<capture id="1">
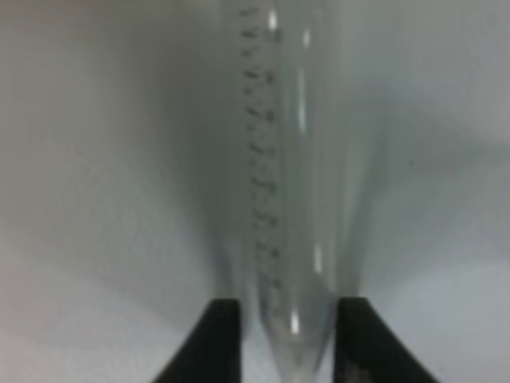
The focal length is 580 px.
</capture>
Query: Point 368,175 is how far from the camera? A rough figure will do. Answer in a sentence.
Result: The z-distance from the camera to point 368,175 is 12 cm.
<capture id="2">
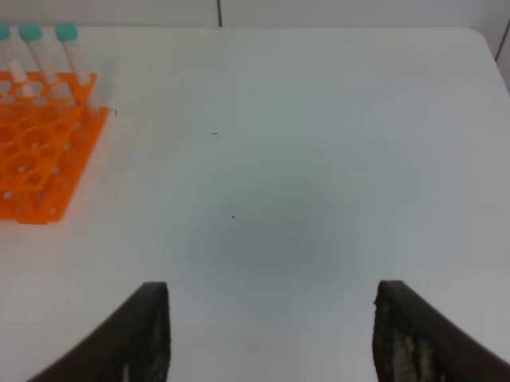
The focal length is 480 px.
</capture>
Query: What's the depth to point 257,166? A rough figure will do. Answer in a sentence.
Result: Along the camera's viewing axis, point 257,166 is 50 cm out.
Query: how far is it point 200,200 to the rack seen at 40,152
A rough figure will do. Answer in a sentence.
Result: Measured in 3D, the distance from point 200,200 to the rack seen at 40,152 is 15 cm.
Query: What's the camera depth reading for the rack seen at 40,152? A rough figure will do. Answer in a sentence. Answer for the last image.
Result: The depth of the rack seen at 40,152 is 44 cm.
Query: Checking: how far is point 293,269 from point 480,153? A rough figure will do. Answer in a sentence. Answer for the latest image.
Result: The distance of point 293,269 from point 480,153 is about 25 cm.
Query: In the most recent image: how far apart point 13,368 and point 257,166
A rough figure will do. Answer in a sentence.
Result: Measured point to point, point 13,368 and point 257,166 are 43 cm apart.
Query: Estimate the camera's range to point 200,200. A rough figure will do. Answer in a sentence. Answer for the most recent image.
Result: Looking through the camera, point 200,200 is about 48 cm away.
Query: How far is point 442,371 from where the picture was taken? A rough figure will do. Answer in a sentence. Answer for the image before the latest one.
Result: Judging by eye, point 442,371 is 13 cm from the camera.
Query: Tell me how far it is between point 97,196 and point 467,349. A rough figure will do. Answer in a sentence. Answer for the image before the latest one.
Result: Point 467,349 lies at a distance from point 97,196 of about 9 cm.
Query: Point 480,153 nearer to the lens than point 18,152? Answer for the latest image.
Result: No.
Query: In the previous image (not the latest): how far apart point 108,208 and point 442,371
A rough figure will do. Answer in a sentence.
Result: In the real scene, point 108,208 and point 442,371 are separated by 8 cm, point to point.
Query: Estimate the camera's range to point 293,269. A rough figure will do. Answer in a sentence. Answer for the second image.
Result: Point 293,269 appears at a camera distance of 42 cm.
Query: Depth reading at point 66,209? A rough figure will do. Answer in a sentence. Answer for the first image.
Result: The camera is separated from point 66,209 by 12 cm.
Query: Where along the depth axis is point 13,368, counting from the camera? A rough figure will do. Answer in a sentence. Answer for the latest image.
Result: Point 13,368 appears at a camera distance of 8 cm.
